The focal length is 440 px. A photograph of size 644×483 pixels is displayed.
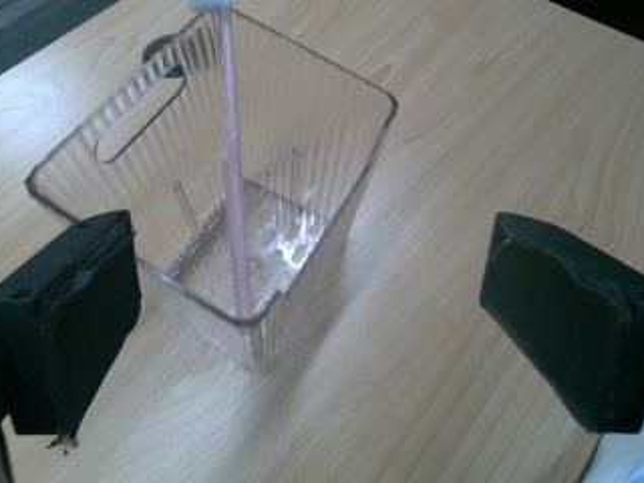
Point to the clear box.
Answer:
[310, 272]

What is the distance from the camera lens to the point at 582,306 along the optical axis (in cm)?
7.3

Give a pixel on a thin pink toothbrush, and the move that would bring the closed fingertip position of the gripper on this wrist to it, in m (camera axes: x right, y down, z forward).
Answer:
(232, 172), offset (-0.039, -0.032, 0.076)

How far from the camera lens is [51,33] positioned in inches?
45.55

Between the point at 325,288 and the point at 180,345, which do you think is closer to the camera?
the point at 180,345

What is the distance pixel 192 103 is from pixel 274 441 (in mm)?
165

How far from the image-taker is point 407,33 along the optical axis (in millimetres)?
352

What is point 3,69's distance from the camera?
1080mm

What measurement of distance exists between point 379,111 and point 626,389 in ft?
0.449

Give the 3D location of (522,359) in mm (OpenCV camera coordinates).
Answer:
(105, 62, 239)

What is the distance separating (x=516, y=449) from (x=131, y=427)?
187 millimetres

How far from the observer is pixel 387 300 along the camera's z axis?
0.813 feet

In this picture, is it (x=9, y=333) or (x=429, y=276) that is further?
(x=429, y=276)

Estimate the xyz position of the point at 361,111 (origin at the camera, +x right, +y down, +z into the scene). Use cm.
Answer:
(1.6, -5.5, 18.6)

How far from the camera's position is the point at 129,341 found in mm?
224

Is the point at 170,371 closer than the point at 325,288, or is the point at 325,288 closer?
the point at 170,371

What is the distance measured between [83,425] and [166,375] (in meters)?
0.045

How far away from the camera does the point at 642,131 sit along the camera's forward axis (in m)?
0.322

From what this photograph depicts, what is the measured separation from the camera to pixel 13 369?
0.201ft
